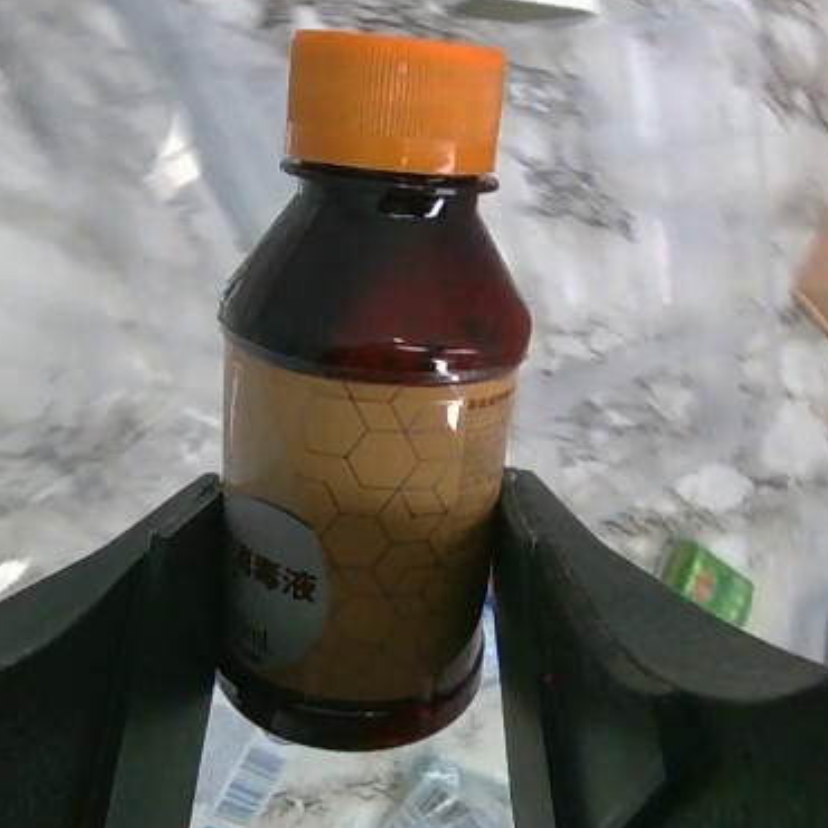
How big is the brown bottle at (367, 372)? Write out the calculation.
True span ~ 9.5 cm
Endpoints: (321, 745), (409, 41)
Span in pixels = sqrt((409 - 321)**2 + (745 - 41)**2) = 709 px
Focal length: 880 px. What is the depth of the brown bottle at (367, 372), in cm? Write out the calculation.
Depth = focal length * true span / span in pixels = 880 * 9.5 / 709 = 11.8 cm
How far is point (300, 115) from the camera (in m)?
0.110
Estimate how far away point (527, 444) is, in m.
0.383
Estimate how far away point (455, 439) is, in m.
0.115
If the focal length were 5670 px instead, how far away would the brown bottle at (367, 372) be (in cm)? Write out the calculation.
Depth = focal length * true span / span in pixels = 5670 * 9.5 / 709 = 76.0 cm
